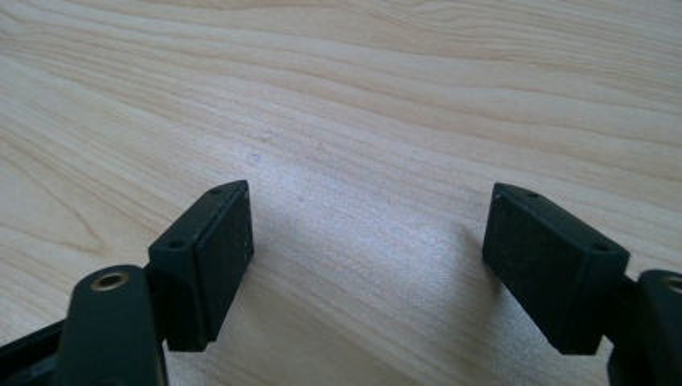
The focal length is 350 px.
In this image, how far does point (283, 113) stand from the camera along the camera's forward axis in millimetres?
126

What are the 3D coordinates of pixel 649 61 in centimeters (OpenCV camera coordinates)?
(12.3, -5.3, 13.8)

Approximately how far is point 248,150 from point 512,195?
8.2cm

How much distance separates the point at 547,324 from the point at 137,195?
0.383 ft

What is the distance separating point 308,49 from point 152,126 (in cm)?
6.7

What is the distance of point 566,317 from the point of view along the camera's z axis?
6.4 centimetres

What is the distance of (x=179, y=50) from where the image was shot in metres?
0.14

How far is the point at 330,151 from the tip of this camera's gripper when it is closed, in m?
0.03

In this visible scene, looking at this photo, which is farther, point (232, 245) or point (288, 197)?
point (288, 197)

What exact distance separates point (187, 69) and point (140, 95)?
0.79 inches

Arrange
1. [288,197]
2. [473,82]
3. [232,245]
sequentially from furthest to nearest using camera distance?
[473,82] > [288,197] > [232,245]

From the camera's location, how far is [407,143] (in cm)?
12.0

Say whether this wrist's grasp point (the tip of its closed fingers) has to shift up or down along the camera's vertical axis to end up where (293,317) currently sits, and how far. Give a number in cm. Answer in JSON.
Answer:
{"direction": "down", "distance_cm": 2.5}

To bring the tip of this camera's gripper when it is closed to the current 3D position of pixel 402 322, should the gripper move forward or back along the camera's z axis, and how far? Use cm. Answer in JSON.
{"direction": "back", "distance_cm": 1.9}

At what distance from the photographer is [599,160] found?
0.12 meters

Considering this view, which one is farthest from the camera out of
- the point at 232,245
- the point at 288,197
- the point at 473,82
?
the point at 473,82

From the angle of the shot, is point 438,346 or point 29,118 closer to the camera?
point 438,346

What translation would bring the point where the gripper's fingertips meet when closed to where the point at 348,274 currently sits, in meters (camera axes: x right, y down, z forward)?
(-0.007, 0.015, -0.013)

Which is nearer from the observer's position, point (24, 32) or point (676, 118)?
point (676, 118)

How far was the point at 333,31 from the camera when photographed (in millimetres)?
146

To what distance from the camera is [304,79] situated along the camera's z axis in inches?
5.26

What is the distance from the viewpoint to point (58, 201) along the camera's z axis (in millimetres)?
110

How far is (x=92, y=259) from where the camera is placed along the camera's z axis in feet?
0.33

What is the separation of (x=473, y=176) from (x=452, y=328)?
0.05m

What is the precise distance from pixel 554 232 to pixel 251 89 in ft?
0.36

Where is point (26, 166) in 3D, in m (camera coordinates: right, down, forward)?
(-0.105, -0.009, 0.116)

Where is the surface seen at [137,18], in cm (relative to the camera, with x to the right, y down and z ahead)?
(-8.8, -7.7, 15.1)
